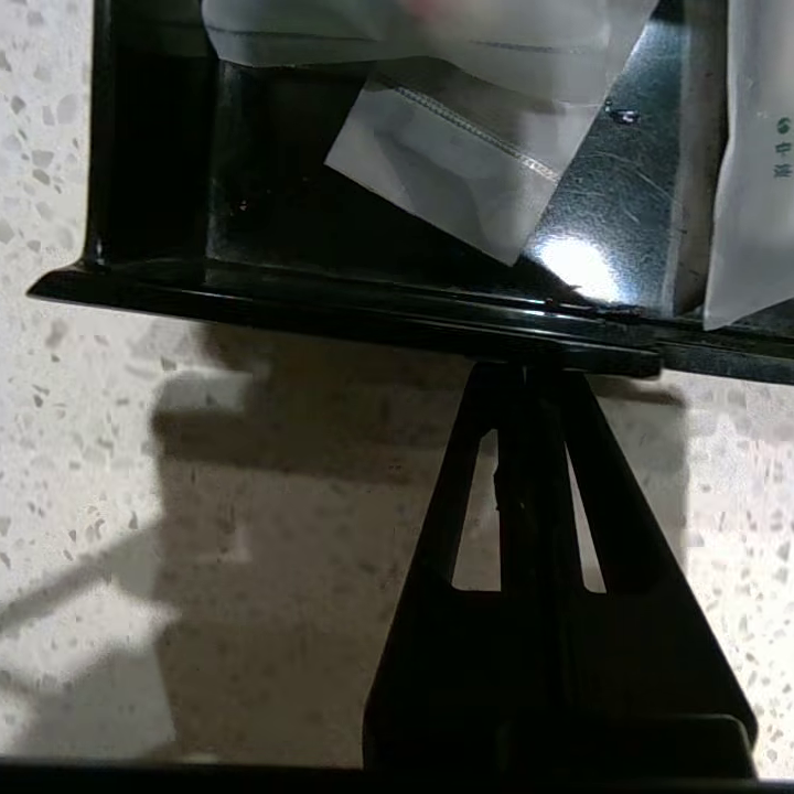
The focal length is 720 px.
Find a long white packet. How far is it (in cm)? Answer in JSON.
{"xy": [461, 147], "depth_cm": 12.9}
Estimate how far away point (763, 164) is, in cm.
11.9
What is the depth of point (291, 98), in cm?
13.6
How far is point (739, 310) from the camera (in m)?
0.129
